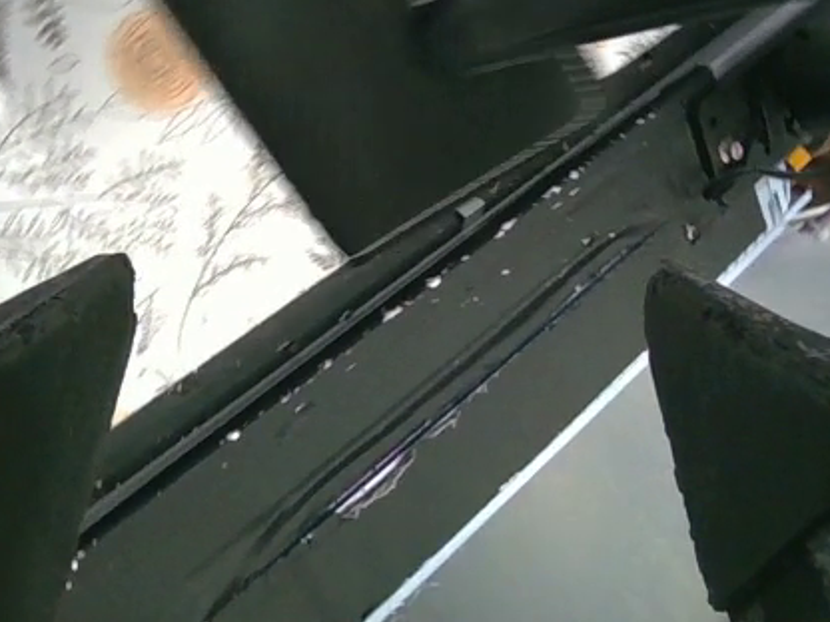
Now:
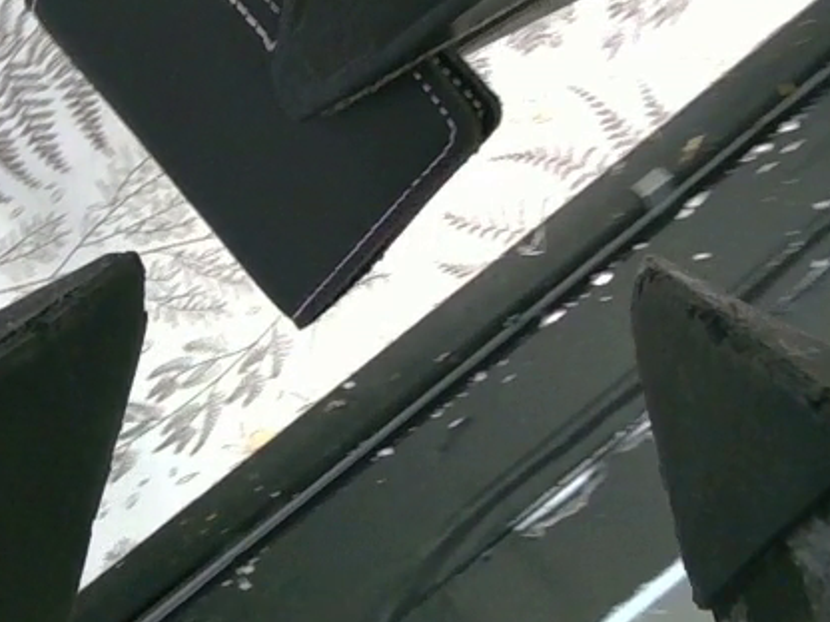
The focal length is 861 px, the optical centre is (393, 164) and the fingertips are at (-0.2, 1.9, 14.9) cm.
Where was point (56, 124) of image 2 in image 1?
out of view
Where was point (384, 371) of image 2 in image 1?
[229, 358]
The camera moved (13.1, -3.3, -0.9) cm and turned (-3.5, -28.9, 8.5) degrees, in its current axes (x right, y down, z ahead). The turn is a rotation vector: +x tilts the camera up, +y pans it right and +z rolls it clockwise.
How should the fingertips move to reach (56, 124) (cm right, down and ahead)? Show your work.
Match in image 1: out of view, so can't triangulate
Depth ≈ 32.8 cm
Right of the camera = (x - centre x) × depth / focal length = (56 - 393) × 32.8 / 861 = -12.8 cm
Down from the camera = (y - centre y) × depth / focal length = (124 - 164) × 32.8 / 861 = -1.5 cm
From the fingertips = (right, down, depth) - fingertips = (-12.8, -1.5, 32.8) - (-0.2, 1.9, 14.9) = (-12.6, -3.4, 17.9) cm
Would the fingertips close on that exact spot? no
